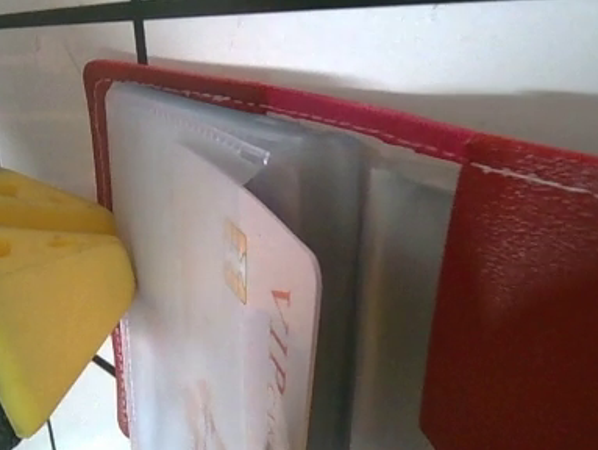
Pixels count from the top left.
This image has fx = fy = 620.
Is the spot at (121,232) nearer the camera than the spot at (319,199) is? (yes/no) No.
Compute the depth of the spot at (503,41) in camera coordinates. 7.6cm.
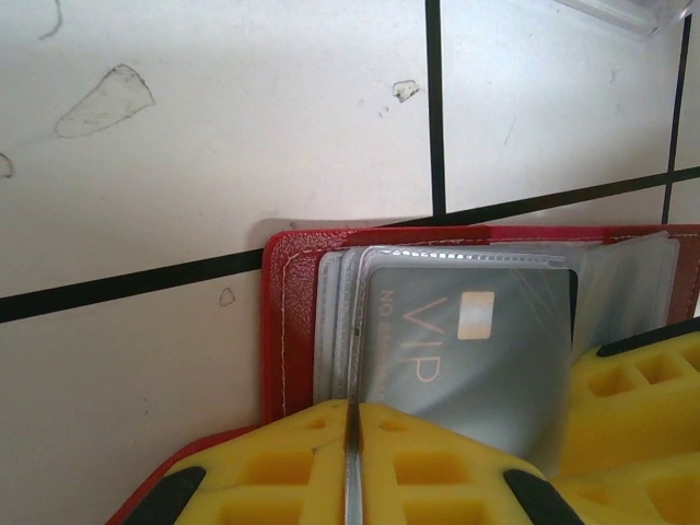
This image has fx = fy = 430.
Is the spot at (513,374) nearer the camera than the spot at (160,148) is? (yes/no) No.
Compute the depth of the spot at (106,498) in camera coordinates. 8.0cm.
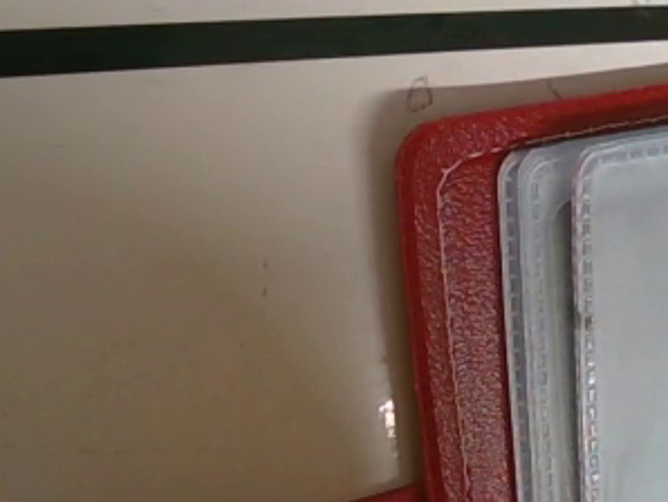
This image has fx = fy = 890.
Compute the depth of the spot at (135,487) in camera coordinates. 9.0cm.
